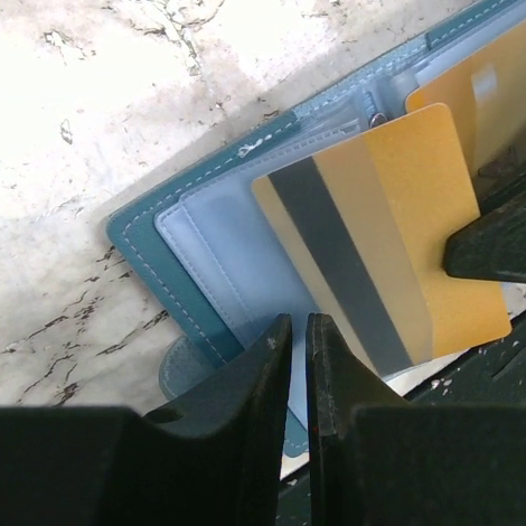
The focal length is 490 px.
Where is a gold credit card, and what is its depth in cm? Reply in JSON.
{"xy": [366, 206], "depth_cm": 14.2}
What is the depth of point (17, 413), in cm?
3.4
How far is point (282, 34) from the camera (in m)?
0.138
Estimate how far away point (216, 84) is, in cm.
13.3
